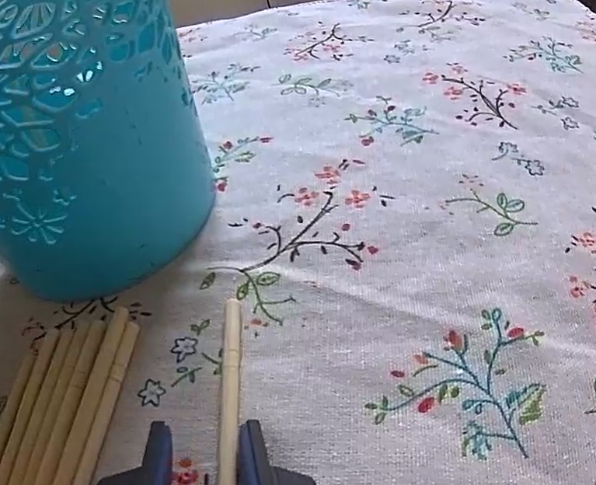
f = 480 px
is the spot at pixel (291, 239) closer than 200 millimetres to the camera
yes

how far is the spot at pixel (117, 374) from the spot at pixel (19, 3) in real life
Report lengths in mm.
Just about 115 millimetres.

checking depth order, the spot at pixel (524, 312) or the spot at pixel (19, 3) nearer the camera?
Closer: the spot at pixel (19, 3)

Give me the depth of the spot at pixel (524, 382). Report lengths in mm.
Approximately 120 millimetres.

In three-dimensional space, how far apart are the spot at pixel (524, 312) and the spot at pixel (266, 172)? Report lengths in mm.
Approximately 117 millimetres.

Compare the depth of the spot at pixel (354, 113) and the spot at pixel (117, 374). Which is farther?
The spot at pixel (354, 113) is the more distant one.

